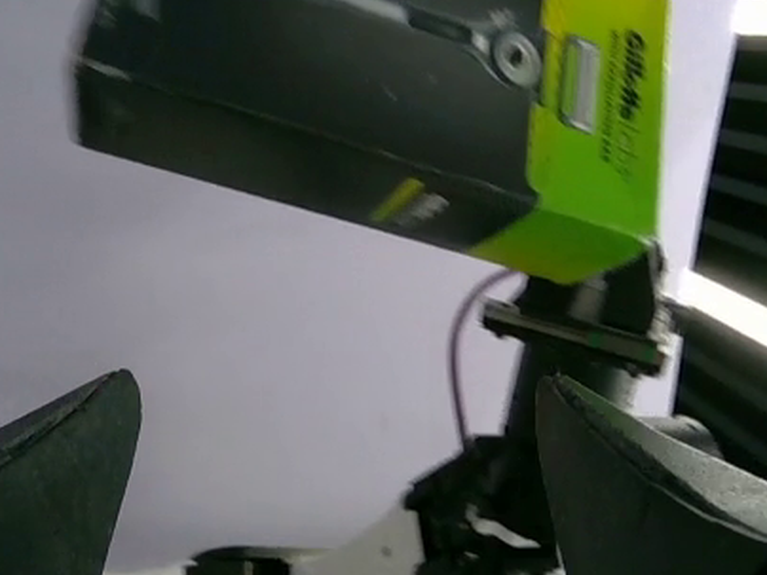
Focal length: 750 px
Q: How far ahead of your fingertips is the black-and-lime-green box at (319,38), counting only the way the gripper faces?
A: 107 millimetres in the pointing direction.
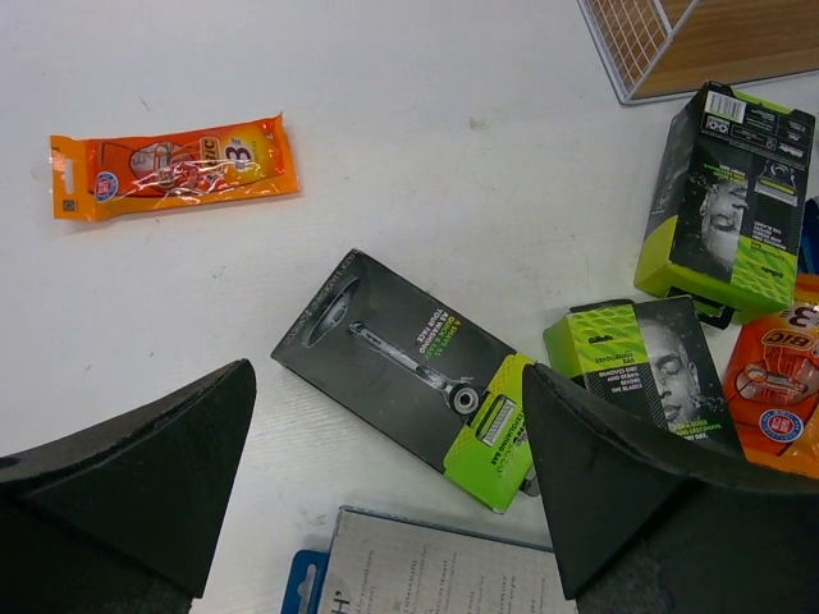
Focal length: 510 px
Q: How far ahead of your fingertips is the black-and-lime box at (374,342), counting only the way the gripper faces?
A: 117 millimetres in the pointing direction.
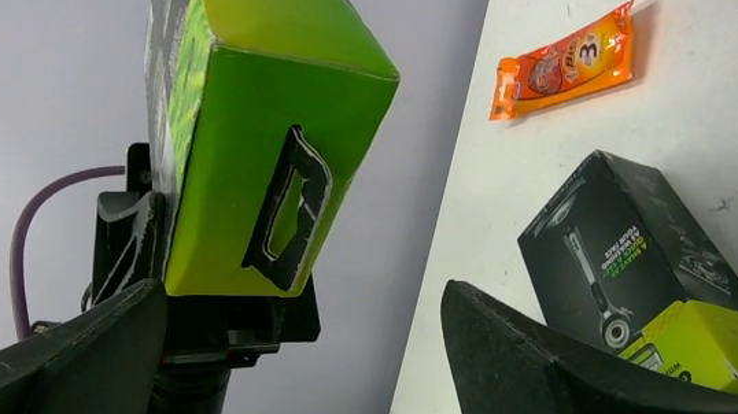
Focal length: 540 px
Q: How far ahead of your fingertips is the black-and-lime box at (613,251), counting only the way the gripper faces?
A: 115 millimetres in the pointing direction.
